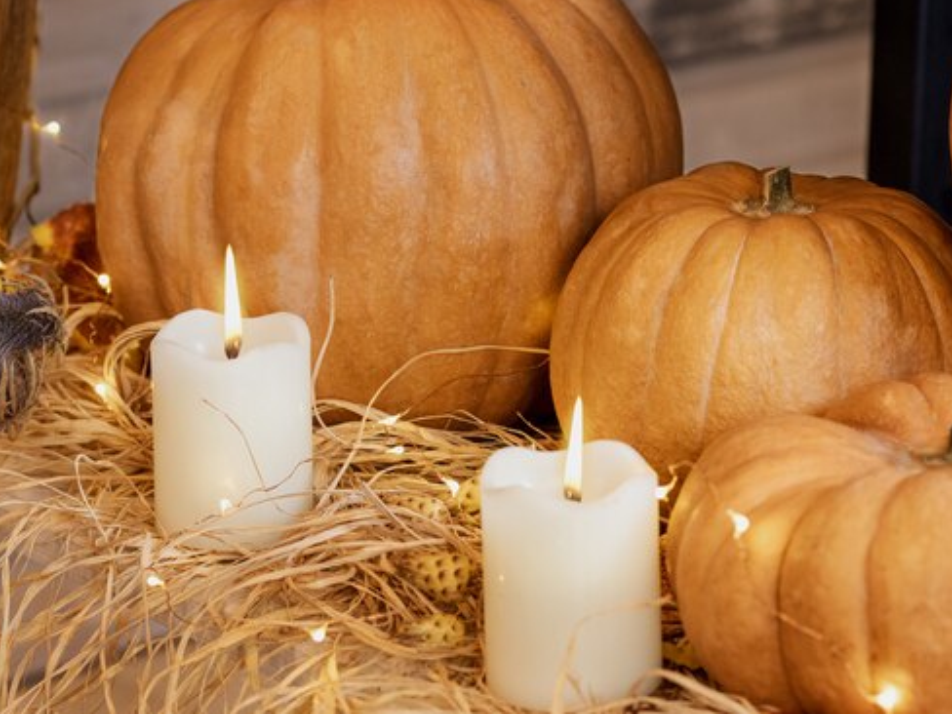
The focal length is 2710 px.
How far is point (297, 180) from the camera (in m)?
1.272
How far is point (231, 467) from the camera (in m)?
1.190
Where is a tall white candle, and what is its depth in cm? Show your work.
Pixel: (233, 426)
Endpoints: (229, 287), (231, 543)
Apparent span = sqrt((231 - 229)^2 + (543 - 287)^2) = 256 px
True span ≈ 11.2 cm
Distance from the camera = focal length * true span / apparent span = 2710 * 11.2 / 256 = 118.6 cm
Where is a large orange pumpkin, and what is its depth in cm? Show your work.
Pixel: (383, 153)
Endpoints: (98, 188), (675, 118)
Apparent span = sqrt((675 - 98)^2 + (188 - 118)^2) = 581 px
True span ≈ 27.8 cm
Distance from the camera = focal length * true span / apparent span = 2710 * 27.8 / 581 = 129.7 cm
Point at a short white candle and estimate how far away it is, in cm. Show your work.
Pixel: (570, 576)
Endpoints: (570, 705), (588, 443)
Apparent span = sqrt((588 - 570)^2 + (705 - 443)^2) = 263 px
True span ≈ 10.3 cm
Distance from the camera = focal length * true span / apparent span = 2710 * 10.3 / 263 = 106.1 cm
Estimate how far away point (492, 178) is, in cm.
127.9
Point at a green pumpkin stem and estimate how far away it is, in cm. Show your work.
Pixel: (773, 196)
Endpoints: (734, 207), (793, 192)
Apparent span = sqrt((793 - 734)^2 + (207 - 192)^2) = 61 px
True span ≈ 2.7 cm
Distance from the camera = focal length * true span / apparent span = 2710 * 2.7 / 61 = 120.0 cm
